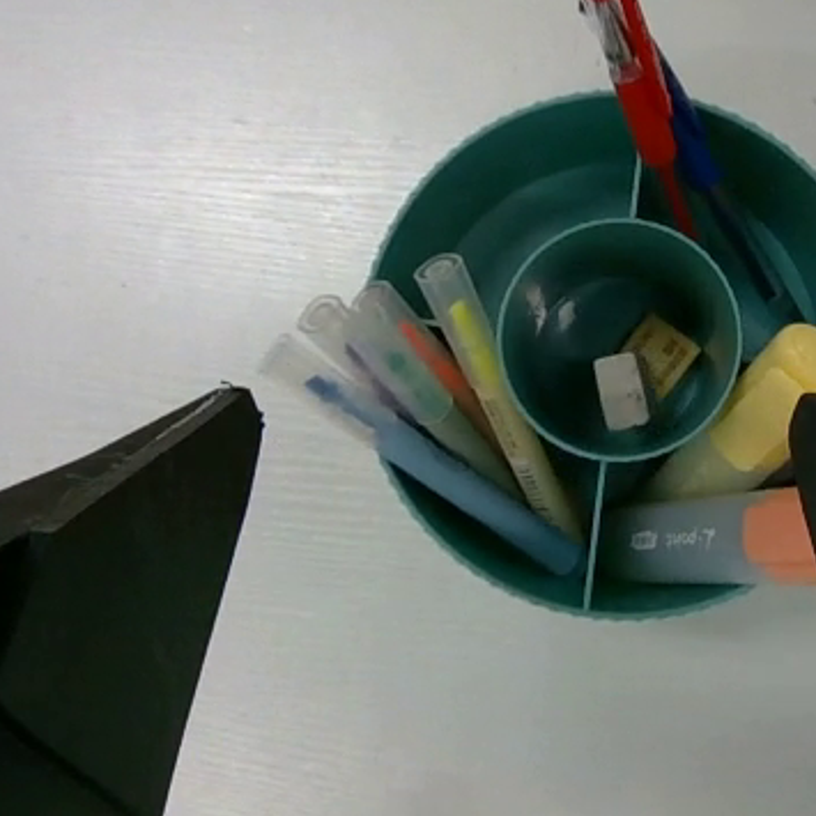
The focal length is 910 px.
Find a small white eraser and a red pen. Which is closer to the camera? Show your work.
Small white eraser: pixel (621, 373), depth ≈ 26.3 cm
Red pen: pixel (610, 5), depth ≈ 21.8 cm
Compare the depths: 21.8 < 26.3
Closer: red pen
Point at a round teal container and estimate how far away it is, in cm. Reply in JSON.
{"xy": [550, 171], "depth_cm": 32.1}
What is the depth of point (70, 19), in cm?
38.8
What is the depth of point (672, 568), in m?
0.256
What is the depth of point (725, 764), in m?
0.320
